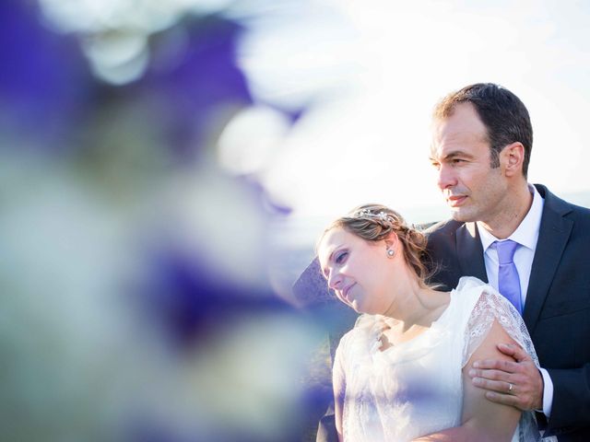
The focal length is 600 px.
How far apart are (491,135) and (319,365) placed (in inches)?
56.4

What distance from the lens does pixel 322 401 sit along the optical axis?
2521mm

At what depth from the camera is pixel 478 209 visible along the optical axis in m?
2.96

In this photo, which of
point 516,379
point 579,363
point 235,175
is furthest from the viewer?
point 579,363

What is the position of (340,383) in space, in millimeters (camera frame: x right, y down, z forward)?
(221, 787, 2922)

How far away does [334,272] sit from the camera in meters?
2.64

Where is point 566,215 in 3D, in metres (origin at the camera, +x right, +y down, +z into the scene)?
(1.35, -0.03, 3.00)

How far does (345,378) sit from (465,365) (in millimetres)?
693

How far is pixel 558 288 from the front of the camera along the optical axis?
2832 millimetres

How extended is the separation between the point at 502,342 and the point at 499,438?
0.37 m

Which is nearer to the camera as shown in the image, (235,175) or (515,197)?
(235,175)

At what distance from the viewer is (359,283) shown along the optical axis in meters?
2.62

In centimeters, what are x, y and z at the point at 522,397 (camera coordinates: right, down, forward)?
(87, 68, 232)

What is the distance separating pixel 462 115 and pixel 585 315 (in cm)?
112

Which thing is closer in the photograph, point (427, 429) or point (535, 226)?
point (427, 429)

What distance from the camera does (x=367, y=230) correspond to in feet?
8.73

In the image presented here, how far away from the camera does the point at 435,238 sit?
10.6 ft

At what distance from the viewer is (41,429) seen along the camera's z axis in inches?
26.5

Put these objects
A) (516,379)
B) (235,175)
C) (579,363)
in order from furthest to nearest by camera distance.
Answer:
(579,363) > (516,379) > (235,175)

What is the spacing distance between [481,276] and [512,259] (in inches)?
7.1

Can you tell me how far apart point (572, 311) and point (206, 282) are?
2.52 meters

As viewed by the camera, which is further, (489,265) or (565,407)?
(489,265)

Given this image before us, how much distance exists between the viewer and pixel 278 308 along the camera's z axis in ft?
2.83
